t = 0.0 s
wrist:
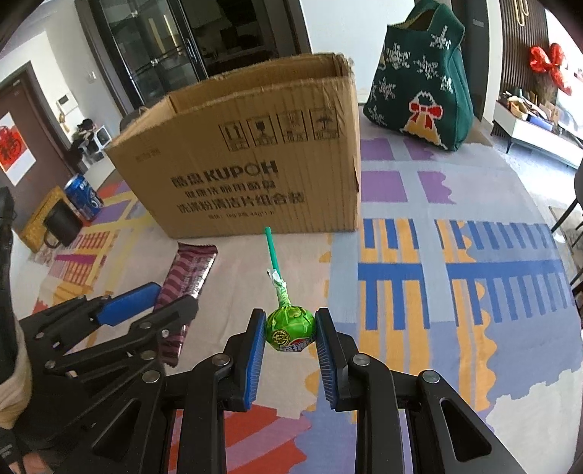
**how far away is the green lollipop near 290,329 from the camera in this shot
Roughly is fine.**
99 mm from the camera.

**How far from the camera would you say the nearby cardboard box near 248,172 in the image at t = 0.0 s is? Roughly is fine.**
182 mm or so.

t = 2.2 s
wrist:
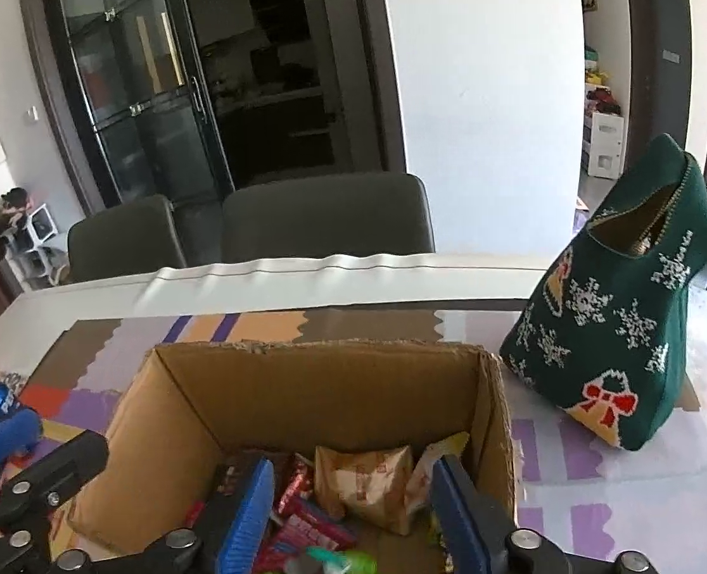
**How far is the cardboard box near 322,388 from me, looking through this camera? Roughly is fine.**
Roughly 252 mm from the viewpoint.

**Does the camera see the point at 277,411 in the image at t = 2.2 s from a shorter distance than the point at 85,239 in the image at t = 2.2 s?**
Yes.

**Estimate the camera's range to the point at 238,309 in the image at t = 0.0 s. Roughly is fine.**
203 mm.

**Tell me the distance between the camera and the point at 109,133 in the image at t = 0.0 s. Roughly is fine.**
Roughly 1520 mm from the viewpoint.

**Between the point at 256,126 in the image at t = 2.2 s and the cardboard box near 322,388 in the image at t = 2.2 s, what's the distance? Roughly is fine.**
Estimated: 3414 mm.

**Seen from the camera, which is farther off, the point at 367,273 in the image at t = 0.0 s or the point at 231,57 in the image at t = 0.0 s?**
Probably the point at 231,57 in the image at t = 0.0 s.

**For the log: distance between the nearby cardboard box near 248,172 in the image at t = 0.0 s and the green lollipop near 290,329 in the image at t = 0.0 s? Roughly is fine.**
roughly 129 mm

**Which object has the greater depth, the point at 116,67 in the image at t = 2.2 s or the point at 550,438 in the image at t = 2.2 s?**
The point at 116,67 in the image at t = 2.2 s is the farther one.

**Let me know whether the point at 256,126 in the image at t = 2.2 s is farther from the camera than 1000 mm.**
Yes.

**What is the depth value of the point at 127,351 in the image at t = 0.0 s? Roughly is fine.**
It's roughly 80 mm from the lens.

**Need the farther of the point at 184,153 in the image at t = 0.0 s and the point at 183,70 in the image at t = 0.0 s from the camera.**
That would be the point at 183,70 in the image at t = 0.0 s.

